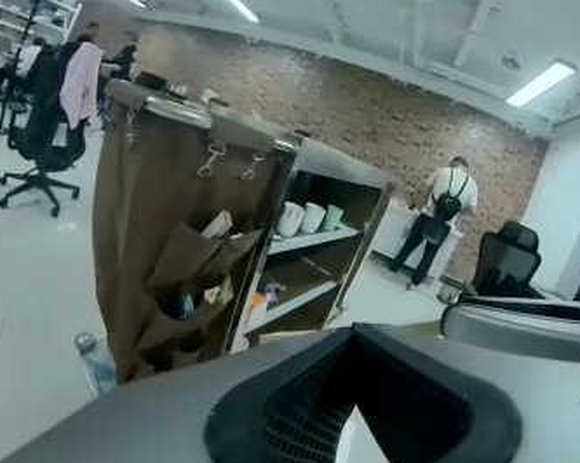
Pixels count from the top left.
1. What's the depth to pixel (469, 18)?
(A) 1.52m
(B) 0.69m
(A) 1.52m
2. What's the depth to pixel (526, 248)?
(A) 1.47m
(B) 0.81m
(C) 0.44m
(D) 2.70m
(A) 1.47m
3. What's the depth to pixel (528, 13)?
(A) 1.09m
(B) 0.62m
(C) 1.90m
(A) 1.09m
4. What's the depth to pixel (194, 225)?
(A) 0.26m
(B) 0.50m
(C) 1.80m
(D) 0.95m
(B) 0.50m
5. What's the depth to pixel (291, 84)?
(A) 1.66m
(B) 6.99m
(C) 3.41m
(C) 3.41m
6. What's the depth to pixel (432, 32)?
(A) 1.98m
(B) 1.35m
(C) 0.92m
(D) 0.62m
(A) 1.98m
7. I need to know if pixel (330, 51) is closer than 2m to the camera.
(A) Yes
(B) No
(B) No
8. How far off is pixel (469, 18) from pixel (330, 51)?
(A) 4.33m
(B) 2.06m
(B) 2.06m
